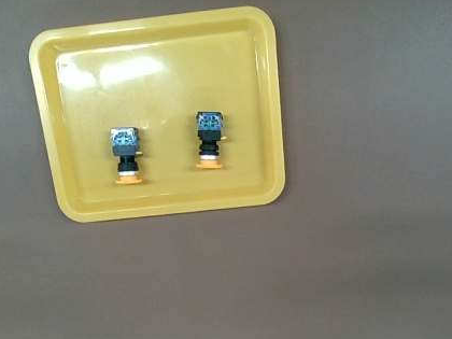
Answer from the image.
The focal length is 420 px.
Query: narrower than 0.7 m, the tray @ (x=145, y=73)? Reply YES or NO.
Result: YES.
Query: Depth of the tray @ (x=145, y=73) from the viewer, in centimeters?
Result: 59.1 cm.
